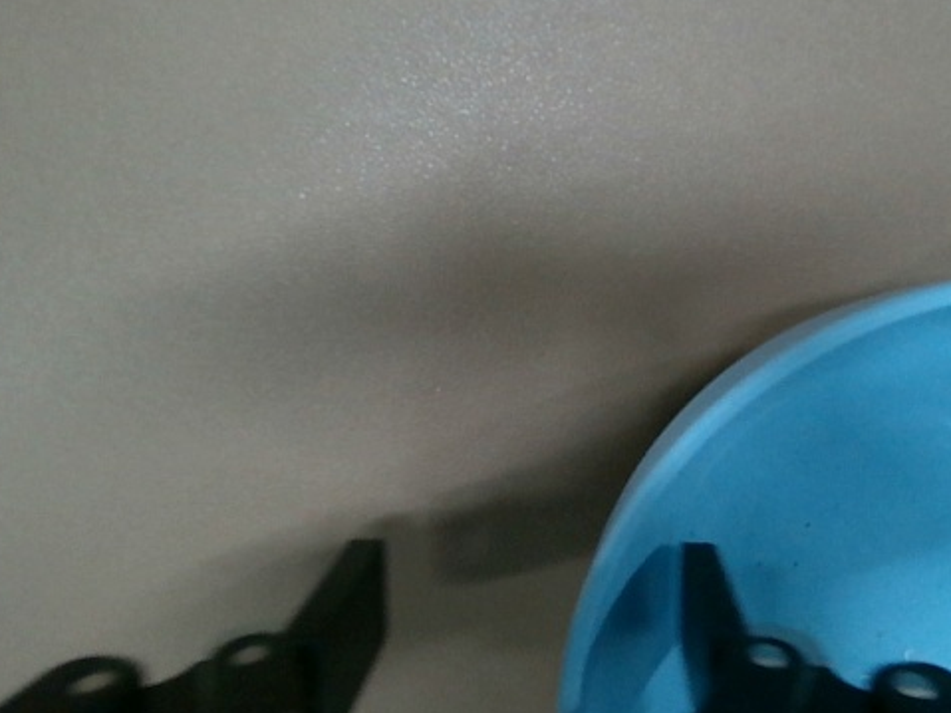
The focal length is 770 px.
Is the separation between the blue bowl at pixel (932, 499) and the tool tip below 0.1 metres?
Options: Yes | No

Yes

